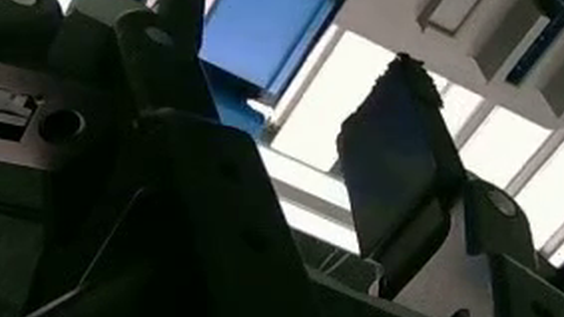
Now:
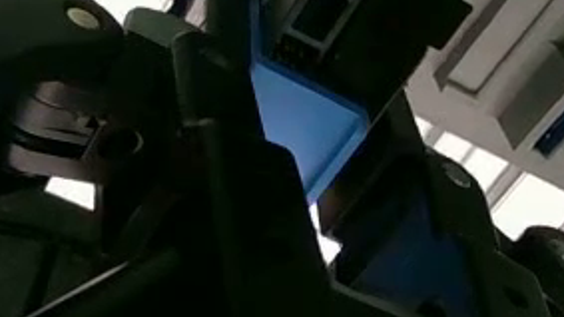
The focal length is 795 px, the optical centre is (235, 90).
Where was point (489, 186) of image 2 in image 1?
[466, 122]
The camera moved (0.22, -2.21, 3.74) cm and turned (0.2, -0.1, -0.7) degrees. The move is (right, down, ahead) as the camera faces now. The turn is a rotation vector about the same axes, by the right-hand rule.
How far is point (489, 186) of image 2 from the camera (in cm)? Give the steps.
In image 1: (466, 122)
Lens distortion: small
Corrected for the turn = (466, 122) rotated by (-0.2, 0.1, 0.7) degrees = (467, 128)
Parallax in y = 128 - 186 = -58 px
Pixels from centre = 128 - 90 = 38 px
Depth = (focal length * move down - pixels from centre * move ahead) / parallax = (795 * (-2.21) - 38 * 3.74) / (-58) = (-1756.95 - 142.12) / (-58) = -1899.07 / (-58) = 32.7 cm
